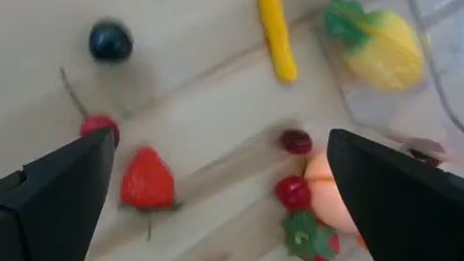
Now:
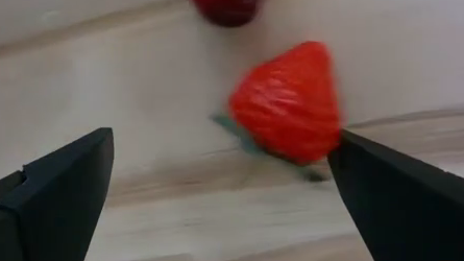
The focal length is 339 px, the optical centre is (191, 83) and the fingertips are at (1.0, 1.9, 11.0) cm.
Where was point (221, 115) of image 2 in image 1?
[120, 202]
